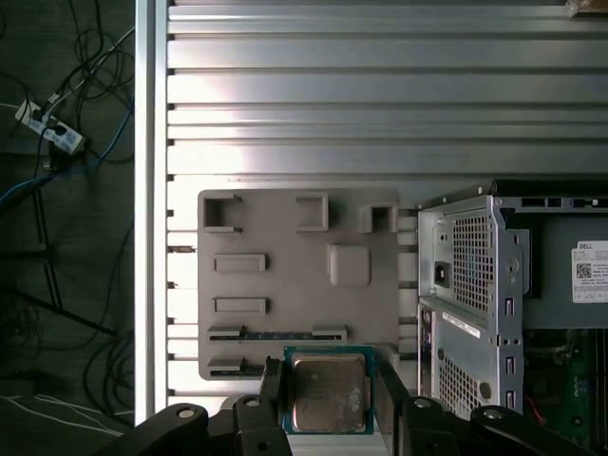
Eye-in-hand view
### what depth is the cpu @ (327, 391) at
No need to be exact. Spell it out.
fifteen centimetres

### what depth is the grey fixture plate @ (294, 284) at
No need to be exact. Spell it out.
forty-one centimetres

### what depth is point (367, 215) at
No need to be exact. Spell it out.
thirty-eight centimetres

### what depth is point (368, 182) at
No need to be exact. Spell it out.
forty-two centimetres

### what depth is point (70, 76) at
No need to be exact. Spell it out.
one hundred twenty-six centimetres

